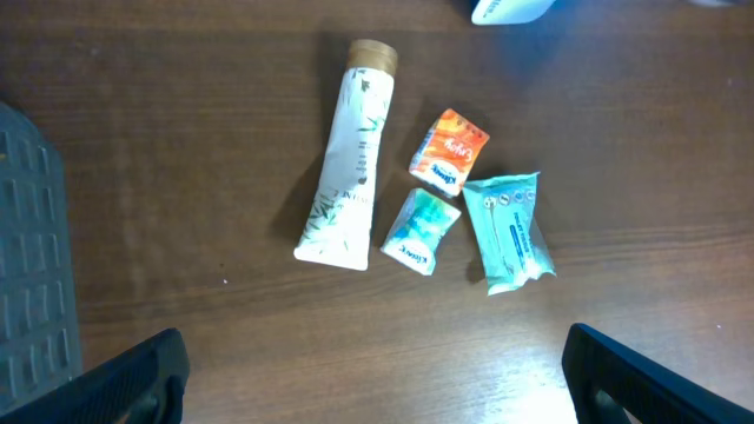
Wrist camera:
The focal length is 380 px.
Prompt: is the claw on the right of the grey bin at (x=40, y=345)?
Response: yes

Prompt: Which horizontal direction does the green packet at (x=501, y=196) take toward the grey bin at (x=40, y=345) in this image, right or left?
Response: left

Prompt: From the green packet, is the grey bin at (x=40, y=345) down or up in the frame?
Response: down

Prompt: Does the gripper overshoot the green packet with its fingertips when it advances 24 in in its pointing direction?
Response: yes

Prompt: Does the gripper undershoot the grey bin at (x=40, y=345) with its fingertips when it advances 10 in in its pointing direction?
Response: no

